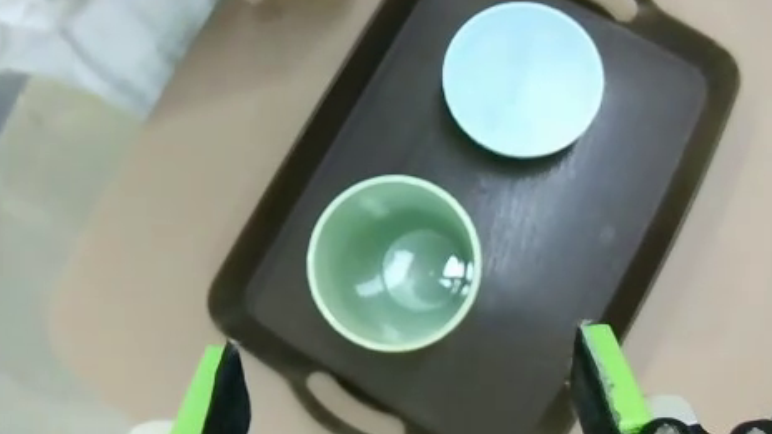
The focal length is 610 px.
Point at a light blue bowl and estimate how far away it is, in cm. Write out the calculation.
Position in the image: (523, 78)
Endpoints: (443, 79), (604, 79)
Span in the image = 604 − 443 = 161 px
Physical span ≈ 11.4 cm
Depth = focal length × physical span ÷ span in the image = 610 × 11.4 ÷ 161 = 43.2 cm
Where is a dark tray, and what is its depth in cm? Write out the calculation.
Position in the image: (659, 163)
Endpoints: (317, 106), (643, 300)
Span in the image = √((643 − 317)² + (300 − 106)²) = 379 px
Physical span ≈ 28.4 cm
Depth = focal length × physical span ÷ span in the image = 610 × 28.4 ÷ 379 = 45.7 cm
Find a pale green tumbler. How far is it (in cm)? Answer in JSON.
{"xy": [393, 263], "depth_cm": 44.8}
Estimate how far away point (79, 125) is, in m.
1.545
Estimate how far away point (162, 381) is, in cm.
46.7
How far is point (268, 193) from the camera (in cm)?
45.5
